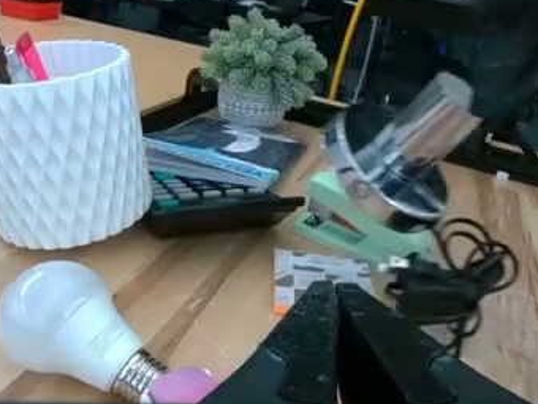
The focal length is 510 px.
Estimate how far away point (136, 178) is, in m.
0.362
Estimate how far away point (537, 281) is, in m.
0.452
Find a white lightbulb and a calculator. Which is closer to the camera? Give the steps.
White lightbulb: pixel (67, 336), depth ≈ 25.4 cm
Calculator: pixel (200, 206), depth ≈ 41.4 cm
Comparison: 25.4 < 41.4
Closer: white lightbulb
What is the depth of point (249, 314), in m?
0.347
